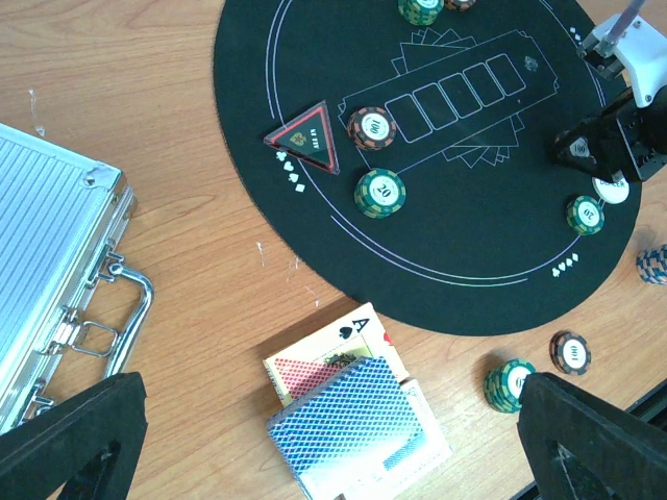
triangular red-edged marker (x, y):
x=304, y=138
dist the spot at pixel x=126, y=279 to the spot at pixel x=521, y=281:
34.5 cm.
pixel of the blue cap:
Blue cap not found.
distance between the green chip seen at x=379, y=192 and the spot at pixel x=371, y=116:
7.5 cm.
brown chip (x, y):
x=371, y=127
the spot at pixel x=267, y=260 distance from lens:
32.9 cm.
